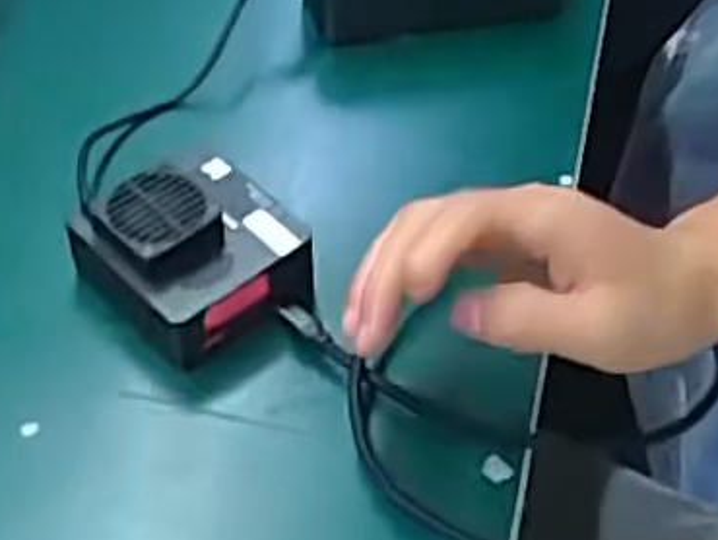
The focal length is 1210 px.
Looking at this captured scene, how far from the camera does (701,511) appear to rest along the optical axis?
23.48 inches

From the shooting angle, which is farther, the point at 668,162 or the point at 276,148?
the point at 668,162

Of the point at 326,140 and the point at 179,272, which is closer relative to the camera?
the point at 179,272

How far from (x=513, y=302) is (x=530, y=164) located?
10.18 inches

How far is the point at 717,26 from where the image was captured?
0.779m

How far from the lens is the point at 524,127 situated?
0.643 meters

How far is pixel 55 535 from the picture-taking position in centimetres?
45.0

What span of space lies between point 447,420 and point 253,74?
0.227 meters

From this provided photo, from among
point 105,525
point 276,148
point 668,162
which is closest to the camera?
point 105,525

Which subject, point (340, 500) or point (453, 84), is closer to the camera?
point (340, 500)

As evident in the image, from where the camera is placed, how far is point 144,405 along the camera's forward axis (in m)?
0.488

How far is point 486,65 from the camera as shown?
639 mm

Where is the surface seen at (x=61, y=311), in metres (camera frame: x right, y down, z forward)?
(-0.127, 0.018, 0.527)

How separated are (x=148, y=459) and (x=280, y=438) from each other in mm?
50

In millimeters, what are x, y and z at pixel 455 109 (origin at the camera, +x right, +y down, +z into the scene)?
(51, -84, 634)

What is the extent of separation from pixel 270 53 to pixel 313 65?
0.024m

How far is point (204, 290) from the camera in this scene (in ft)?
1.570

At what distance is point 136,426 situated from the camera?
48.1 cm

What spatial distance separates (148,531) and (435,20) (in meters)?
0.309

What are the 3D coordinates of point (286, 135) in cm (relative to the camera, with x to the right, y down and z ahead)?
(-3.7, -6.8, 61.4)

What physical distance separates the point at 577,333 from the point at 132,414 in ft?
0.600

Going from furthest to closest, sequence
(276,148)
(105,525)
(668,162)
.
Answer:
(668,162), (276,148), (105,525)

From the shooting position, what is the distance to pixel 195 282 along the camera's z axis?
48.0cm
